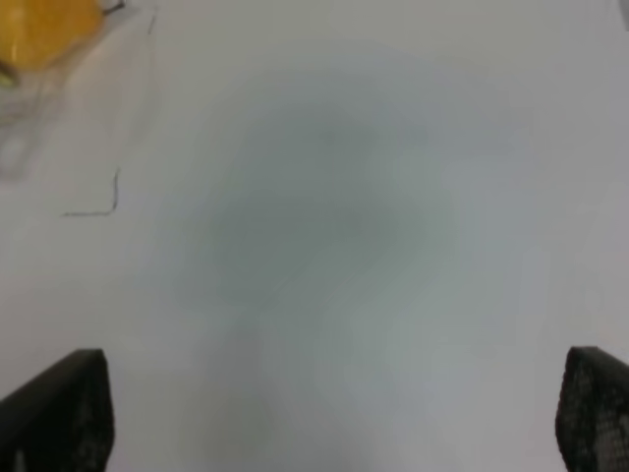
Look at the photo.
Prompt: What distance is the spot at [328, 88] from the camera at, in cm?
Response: The spot at [328, 88] appears at a camera distance of 50.6 centimeters.

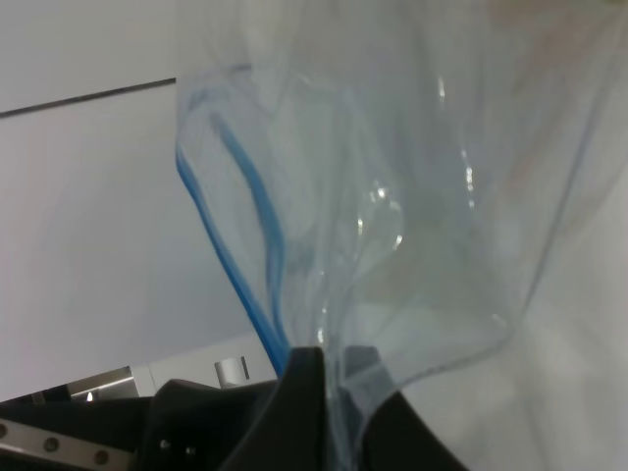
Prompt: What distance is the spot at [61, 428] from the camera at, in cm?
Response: The spot at [61, 428] appears at a camera distance of 8.9 centimeters.

